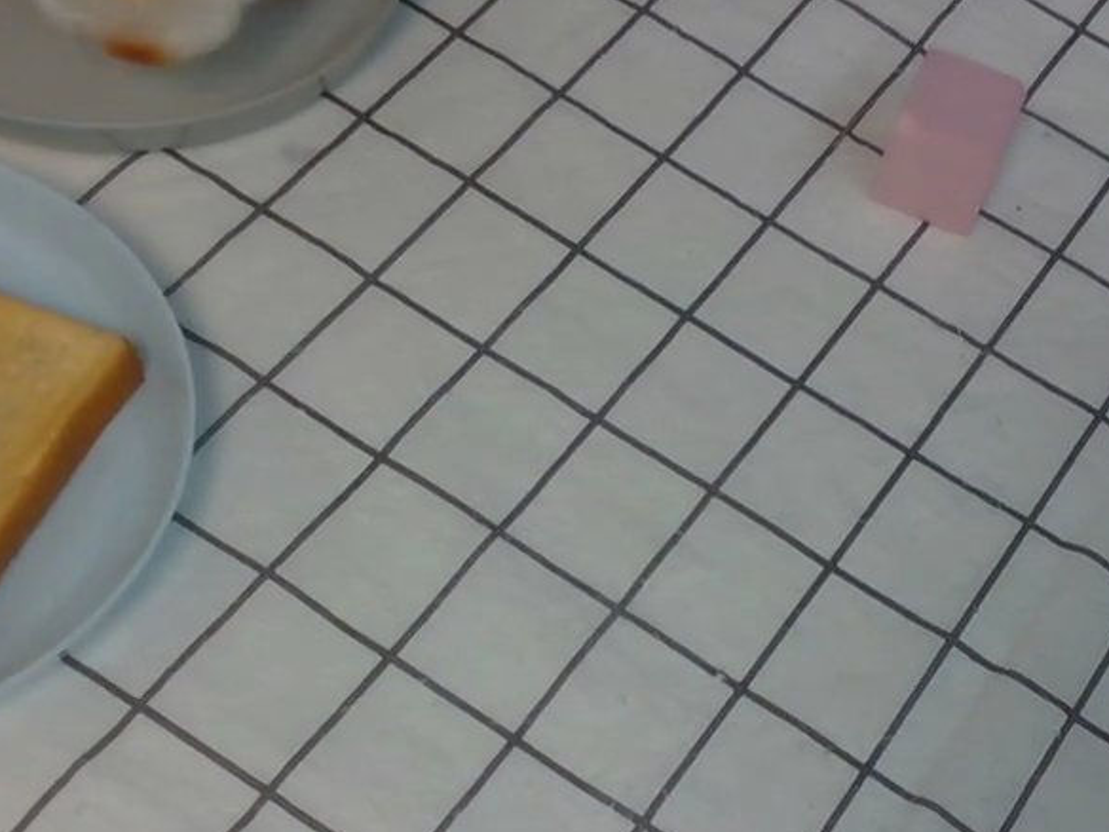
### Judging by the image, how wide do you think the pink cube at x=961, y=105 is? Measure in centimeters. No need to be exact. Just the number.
3

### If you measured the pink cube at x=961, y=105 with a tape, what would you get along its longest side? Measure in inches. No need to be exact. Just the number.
2

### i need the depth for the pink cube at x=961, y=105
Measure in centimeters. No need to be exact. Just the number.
53

